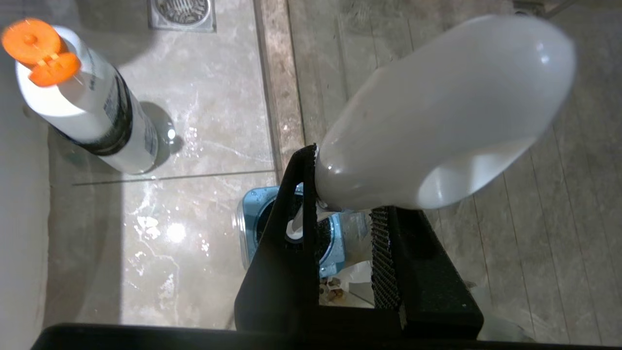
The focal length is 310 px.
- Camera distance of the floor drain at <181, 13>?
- 49.6 centimetres
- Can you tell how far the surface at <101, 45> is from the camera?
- 45.6 centimetres
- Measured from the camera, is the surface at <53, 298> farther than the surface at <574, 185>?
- no
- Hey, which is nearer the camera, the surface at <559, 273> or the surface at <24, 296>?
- the surface at <24, 296>
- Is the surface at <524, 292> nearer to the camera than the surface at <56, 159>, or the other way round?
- the surface at <56, 159>
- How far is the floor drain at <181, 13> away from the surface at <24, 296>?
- 44.7 centimetres
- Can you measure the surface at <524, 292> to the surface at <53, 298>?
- 75.8 centimetres
